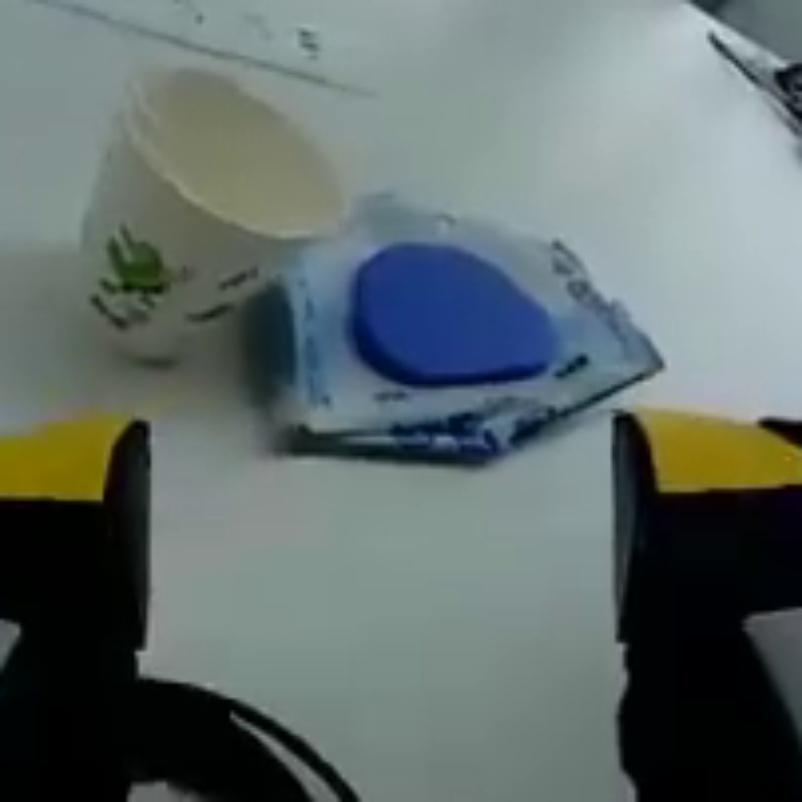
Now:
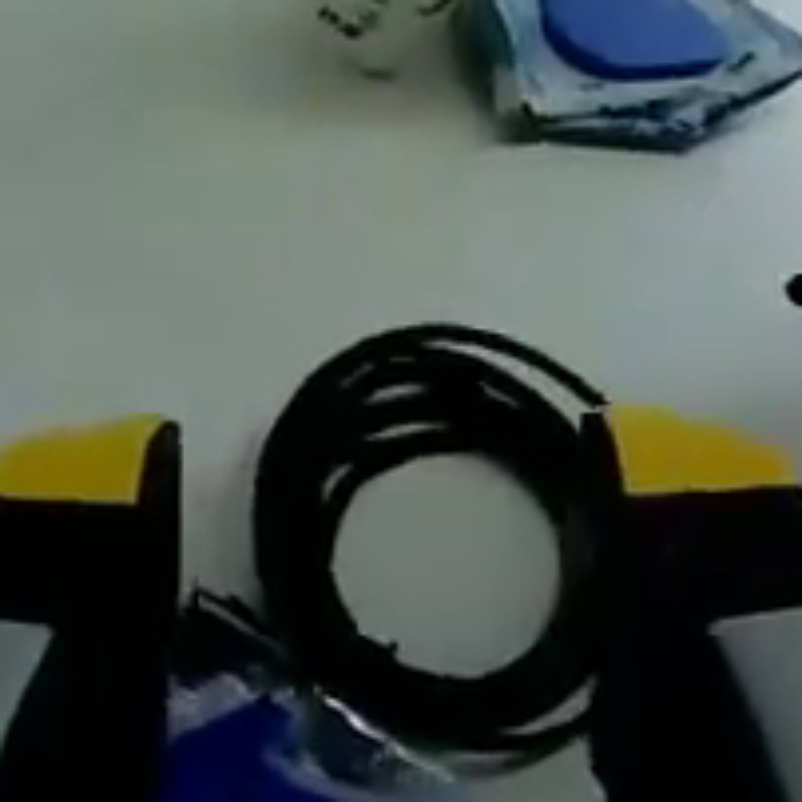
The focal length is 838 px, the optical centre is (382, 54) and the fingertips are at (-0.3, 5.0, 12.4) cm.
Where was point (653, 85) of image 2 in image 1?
[463, 393]
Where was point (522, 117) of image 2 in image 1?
[299, 434]
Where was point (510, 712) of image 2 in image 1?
out of view
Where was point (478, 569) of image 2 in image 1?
out of view
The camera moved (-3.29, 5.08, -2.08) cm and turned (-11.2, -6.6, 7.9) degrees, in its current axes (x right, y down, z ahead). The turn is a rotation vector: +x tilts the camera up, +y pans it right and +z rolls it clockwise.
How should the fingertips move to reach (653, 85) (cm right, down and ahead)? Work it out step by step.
In image 1: (463, 393)
Lens distortion: too large to triangulate
Depth ≈ 35.0 cm
Right of the camera ≈ 11.7 cm
Down from the camera ≈ 1.3 cm
Offset = (right, down, depth) − fingertips = (11.7, 1.3, 35.0) − (-0.3, 5.0, 12.4) = (12.0, -3.7, 22.6) cm
Between the fingers? no
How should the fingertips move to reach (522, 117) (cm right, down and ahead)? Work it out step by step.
In image 1: (299, 434)
Lens distortion: too large to triangulate
Depth ≈ 30.1 cm
Right of the camera = (x − centre x) × depth / focal length = (522 − 382) × 30.1 / 838 = 5.0 cm
Down from the camera = (y − centre y) × depth / focal length = (117 − 54) × 30.1 / 838 = 2.3 cm
Offset = (right, down, depth) − fingertips = (5.0, 2.3, 30.1) − (-0.3, 5.0, 12.4) = (5.3, -2.7, 17.7) cm
Between the fingers? no
